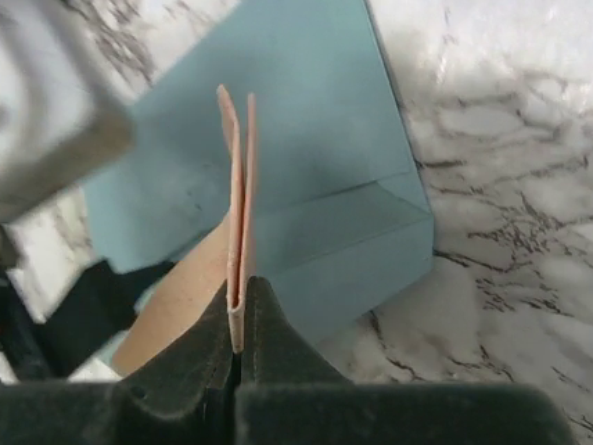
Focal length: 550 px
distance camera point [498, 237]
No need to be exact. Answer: about 16 centimetres
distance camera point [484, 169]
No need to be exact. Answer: about 16 centimetres
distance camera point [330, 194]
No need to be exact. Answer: about 20 centimetres
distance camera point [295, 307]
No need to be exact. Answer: about 21 centimetres
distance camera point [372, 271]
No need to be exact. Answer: about 19 centimetres
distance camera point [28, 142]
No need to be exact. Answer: about 10 centimetres
